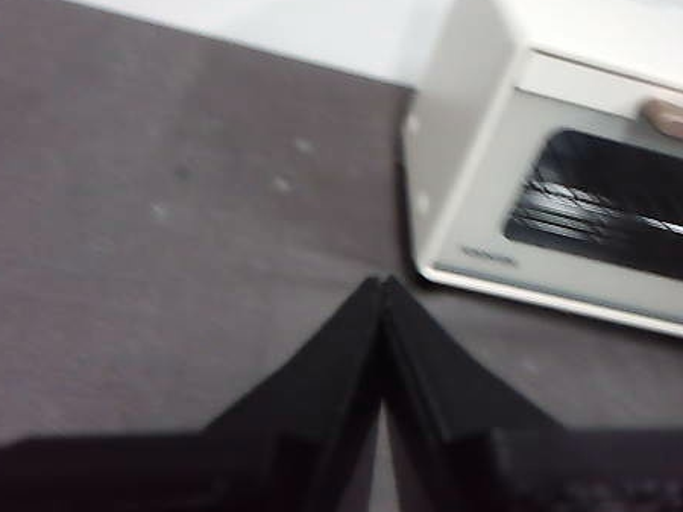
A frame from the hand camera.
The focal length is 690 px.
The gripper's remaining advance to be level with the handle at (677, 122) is 251 mm.
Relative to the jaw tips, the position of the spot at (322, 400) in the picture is lower.
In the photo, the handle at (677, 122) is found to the right of the gripper.
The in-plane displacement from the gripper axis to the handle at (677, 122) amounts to 159 mm to the right and 40 mm down.
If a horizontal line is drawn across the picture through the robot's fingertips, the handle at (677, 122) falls above it.
